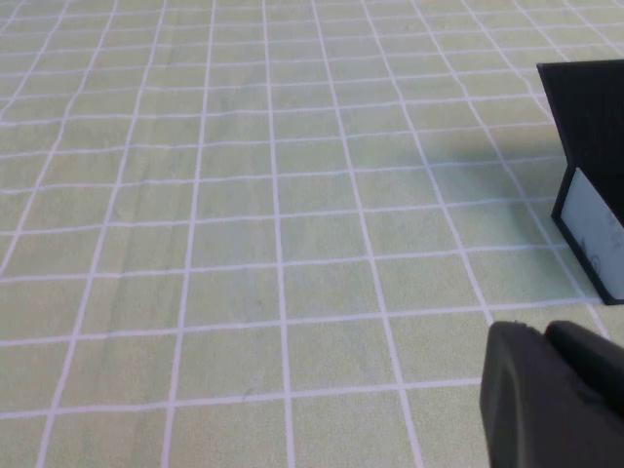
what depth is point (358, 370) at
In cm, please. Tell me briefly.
The z-distance from the camera to point (358, 370) is 26.7cm.
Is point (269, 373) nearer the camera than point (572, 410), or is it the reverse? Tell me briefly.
Checking point (269, 373) against point (572, 410), the one with less depth is point (572, 410).
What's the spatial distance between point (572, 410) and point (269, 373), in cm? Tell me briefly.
Between point (572, 410) and point (269, 373), the distance is 20.1cm.
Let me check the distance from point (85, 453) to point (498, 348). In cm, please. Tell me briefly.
The 3D distance between point (85, 453) and point (498, 348) comes to 19.7cm.
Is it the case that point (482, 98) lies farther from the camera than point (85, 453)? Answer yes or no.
yes
